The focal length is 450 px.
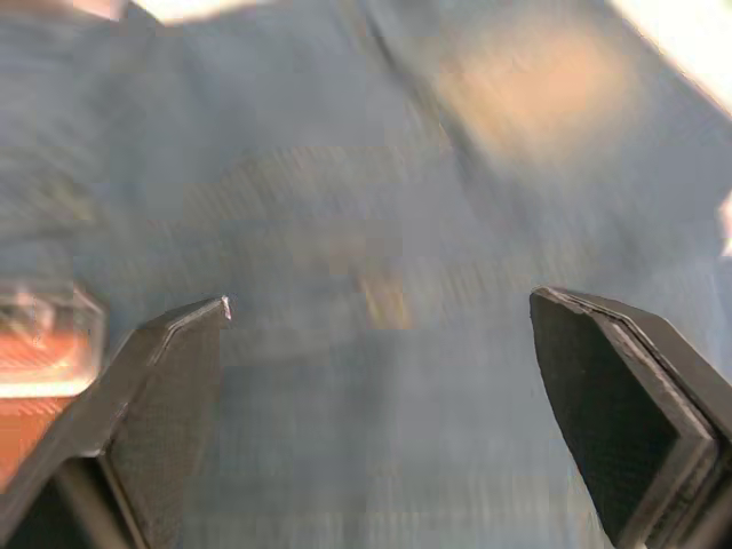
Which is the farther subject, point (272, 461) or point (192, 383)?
point (272, 461)

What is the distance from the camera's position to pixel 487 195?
0.29m

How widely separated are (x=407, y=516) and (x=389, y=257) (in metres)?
0.14

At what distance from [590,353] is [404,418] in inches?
6.25

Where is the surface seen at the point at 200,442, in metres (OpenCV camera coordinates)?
(-0.033, 0.034, 0.089)

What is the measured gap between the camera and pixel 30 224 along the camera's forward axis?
248 mm

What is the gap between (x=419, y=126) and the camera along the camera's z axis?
0.31 meters

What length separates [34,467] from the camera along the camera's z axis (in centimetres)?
5.6

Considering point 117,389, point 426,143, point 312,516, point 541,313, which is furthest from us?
point 426,143

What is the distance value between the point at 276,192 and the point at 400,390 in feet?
0.46

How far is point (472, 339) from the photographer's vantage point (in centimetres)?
25.0

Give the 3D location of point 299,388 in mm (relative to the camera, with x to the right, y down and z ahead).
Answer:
(-34, 59, 223)

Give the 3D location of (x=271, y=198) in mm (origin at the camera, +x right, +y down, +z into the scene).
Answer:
(-58, -43, 272)

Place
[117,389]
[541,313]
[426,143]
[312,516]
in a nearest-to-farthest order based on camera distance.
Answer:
[117,389] < [541,313] < [312,516] < [426,143]

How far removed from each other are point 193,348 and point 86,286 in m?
0.19

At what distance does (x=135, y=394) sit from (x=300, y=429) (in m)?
0.16

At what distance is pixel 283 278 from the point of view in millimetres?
249

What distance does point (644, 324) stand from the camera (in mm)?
75

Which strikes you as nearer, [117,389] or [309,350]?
[117,389]

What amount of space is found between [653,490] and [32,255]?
0.941 ft

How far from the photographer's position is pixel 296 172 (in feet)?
0.93

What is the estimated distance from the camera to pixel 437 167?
0.973ft

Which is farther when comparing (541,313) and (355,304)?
(355,304)
